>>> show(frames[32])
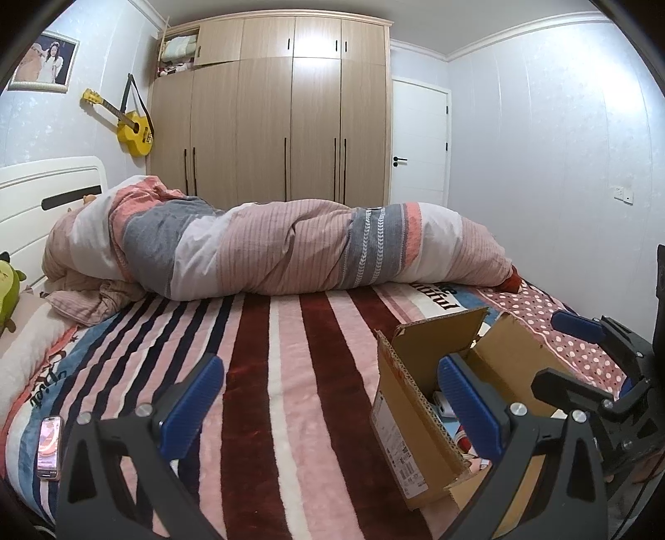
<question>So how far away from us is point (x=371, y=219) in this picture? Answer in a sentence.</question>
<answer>It's 0.650m away.</answer>
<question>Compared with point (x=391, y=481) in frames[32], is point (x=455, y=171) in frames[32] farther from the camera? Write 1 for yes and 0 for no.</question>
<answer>1</answer>
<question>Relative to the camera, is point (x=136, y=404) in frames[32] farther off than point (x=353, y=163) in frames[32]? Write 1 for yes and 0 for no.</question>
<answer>0</answer>
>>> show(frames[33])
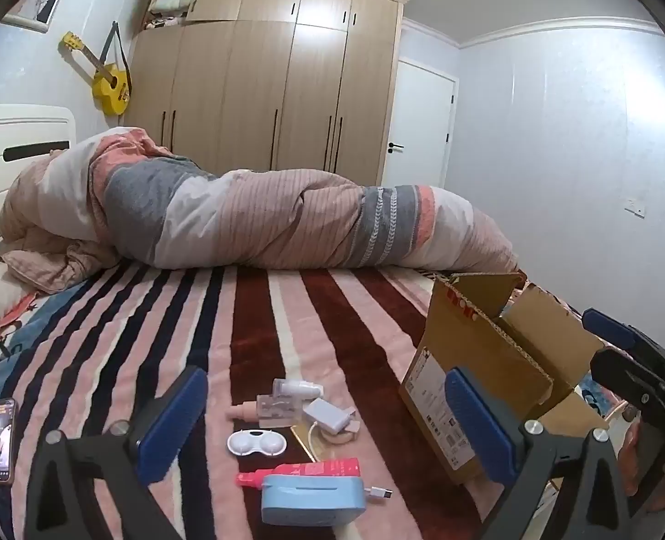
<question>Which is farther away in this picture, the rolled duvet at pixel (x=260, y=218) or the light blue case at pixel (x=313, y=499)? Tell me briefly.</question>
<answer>Farther: the rolled duvet</answer>
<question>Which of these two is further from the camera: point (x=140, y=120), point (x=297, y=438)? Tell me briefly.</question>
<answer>Point (x=140, y=120).</answer>
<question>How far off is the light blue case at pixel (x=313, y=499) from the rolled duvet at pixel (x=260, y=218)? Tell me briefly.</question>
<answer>Approximately 0.534m.</answer>
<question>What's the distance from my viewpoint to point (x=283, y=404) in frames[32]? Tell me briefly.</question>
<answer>Depth: 0.353m.</answer>
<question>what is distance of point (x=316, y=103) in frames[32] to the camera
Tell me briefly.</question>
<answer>1.737m.</answer>
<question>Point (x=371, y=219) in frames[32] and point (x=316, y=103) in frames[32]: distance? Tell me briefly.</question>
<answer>1.717m or so.</answer>
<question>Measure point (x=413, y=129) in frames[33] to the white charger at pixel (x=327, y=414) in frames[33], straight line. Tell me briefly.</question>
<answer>~3.047m</answer>
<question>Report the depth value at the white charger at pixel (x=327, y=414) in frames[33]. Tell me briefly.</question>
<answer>0.284m or so.</answer>
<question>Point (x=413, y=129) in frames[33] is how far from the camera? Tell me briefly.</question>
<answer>Depth: 2.666m.</answer>
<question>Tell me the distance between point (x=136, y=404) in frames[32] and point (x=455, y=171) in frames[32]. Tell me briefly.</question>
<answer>Estimated: 3.333m.</answer>
